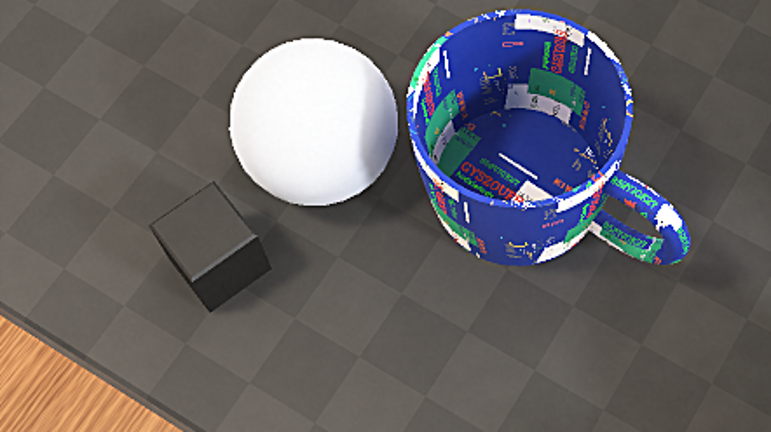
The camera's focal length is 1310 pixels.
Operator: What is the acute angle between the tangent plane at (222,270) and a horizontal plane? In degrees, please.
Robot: approximately 89 deg
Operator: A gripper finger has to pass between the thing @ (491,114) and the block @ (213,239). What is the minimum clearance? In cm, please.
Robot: approximately 6.6 centimeters
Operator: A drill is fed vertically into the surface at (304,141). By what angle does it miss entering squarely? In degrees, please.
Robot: approximately 40 deg
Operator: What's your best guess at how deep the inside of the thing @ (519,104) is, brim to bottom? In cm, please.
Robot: approximately 6.5 centimeters
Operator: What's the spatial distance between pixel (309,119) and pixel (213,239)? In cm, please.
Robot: approximately 6.0 centimeters
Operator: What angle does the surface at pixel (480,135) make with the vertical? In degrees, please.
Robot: approximately 90 deg
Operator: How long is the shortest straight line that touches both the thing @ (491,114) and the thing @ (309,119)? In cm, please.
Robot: approximately 1.0 centimeters
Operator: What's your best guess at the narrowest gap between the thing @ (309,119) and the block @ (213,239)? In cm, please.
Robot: approximately 1.3 centimeters
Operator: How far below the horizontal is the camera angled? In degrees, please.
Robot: approximately 66 deg
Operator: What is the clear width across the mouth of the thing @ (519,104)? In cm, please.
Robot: approximately 7.8 centimeters
